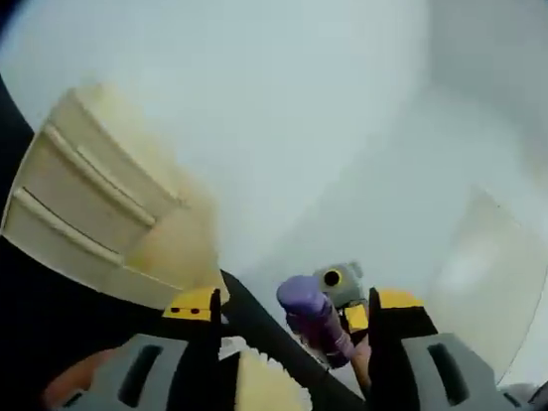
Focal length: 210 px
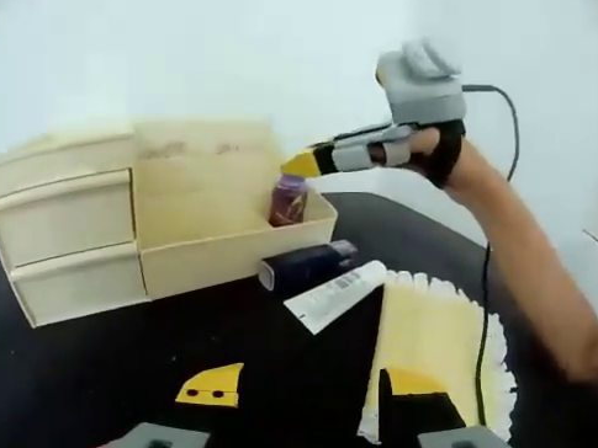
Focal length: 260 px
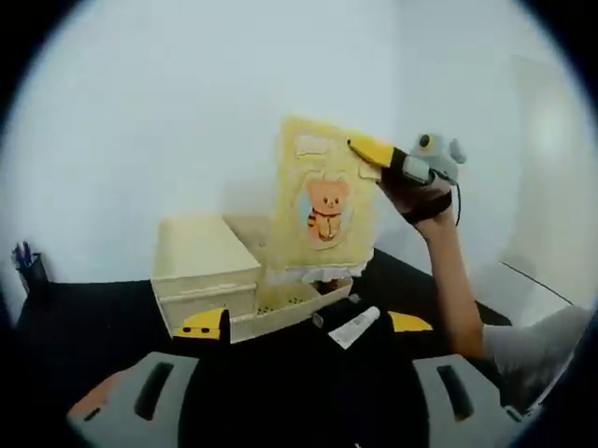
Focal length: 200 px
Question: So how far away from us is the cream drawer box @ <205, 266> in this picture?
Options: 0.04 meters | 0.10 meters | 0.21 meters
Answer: 0.21 meters

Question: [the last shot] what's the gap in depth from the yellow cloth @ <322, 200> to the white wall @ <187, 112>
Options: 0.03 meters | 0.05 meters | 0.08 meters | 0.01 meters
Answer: 0.08 meters

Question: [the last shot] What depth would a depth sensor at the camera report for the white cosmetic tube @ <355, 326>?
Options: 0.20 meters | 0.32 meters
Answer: 0.32 meters

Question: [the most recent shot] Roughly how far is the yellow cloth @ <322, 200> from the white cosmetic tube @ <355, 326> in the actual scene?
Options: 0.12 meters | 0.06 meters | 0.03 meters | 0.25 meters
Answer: 0.25 meters

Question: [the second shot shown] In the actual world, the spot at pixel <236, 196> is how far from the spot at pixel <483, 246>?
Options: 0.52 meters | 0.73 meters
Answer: 0.52 meters

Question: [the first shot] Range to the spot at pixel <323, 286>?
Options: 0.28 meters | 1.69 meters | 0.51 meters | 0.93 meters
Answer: 0.28 meters

